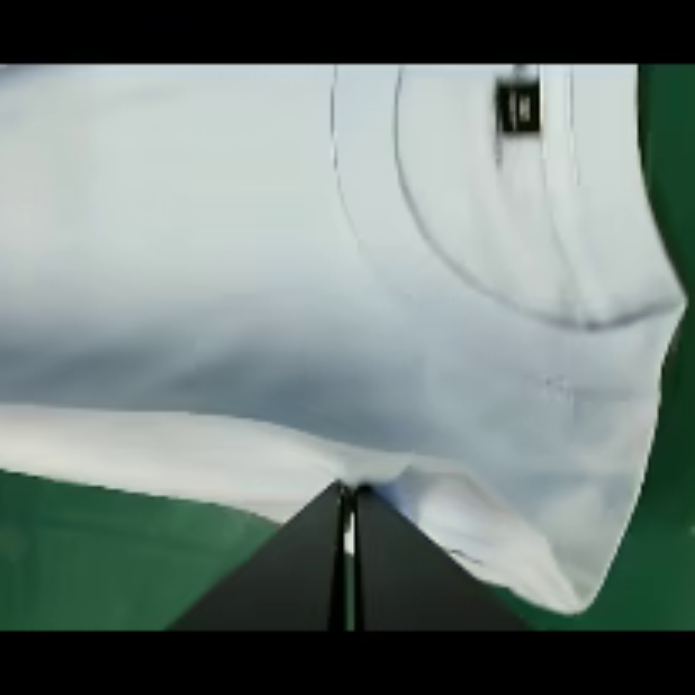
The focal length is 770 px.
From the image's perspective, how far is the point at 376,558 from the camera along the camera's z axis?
13.1 cm

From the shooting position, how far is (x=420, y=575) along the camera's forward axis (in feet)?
0.396

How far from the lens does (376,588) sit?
0.123 meters

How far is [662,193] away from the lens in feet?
0.868

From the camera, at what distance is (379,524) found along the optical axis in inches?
5.62

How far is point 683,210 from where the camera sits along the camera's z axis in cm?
26.5

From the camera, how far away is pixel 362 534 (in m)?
0.140

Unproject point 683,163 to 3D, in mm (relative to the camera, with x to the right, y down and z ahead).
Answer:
(109, -60, 263)

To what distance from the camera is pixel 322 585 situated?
0.114m

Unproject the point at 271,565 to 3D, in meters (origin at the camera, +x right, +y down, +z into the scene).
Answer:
(-0.012, 0.035, 0.122)

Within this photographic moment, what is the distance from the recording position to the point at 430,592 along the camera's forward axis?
0.115 metres
